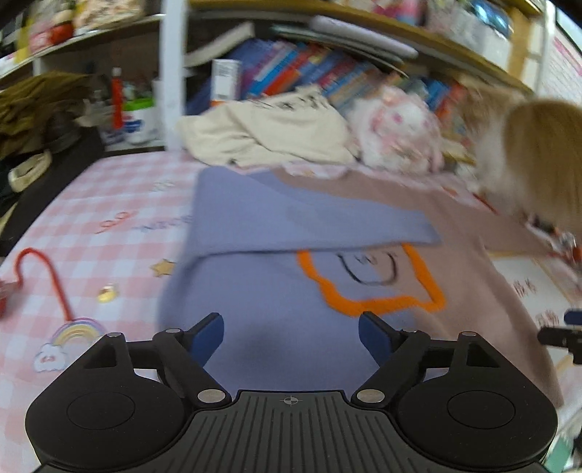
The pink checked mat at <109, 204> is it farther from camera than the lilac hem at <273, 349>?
yes
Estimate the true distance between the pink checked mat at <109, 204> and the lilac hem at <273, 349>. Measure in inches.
around 12.4 inches
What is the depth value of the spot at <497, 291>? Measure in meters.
around 0.253 meters
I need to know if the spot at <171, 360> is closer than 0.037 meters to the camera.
no
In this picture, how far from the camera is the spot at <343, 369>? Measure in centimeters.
around 17.7 centimeters
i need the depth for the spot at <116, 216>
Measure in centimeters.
around 30.2 centimeters
